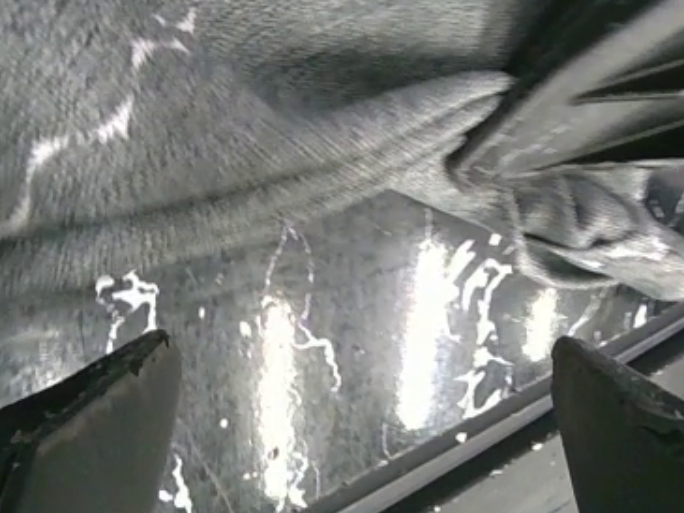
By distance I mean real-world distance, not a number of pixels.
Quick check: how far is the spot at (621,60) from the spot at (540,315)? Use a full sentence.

From the spot at (621,60) to the spot at (540,315) it is 142 mm.

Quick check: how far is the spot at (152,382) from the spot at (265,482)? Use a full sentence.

From the spot at (152,382) to the spot at (265,482) it is 105 mm.

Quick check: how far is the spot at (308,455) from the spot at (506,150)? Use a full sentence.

From the spot at (308,455) to the spot at (506,150) it is 116 mm.

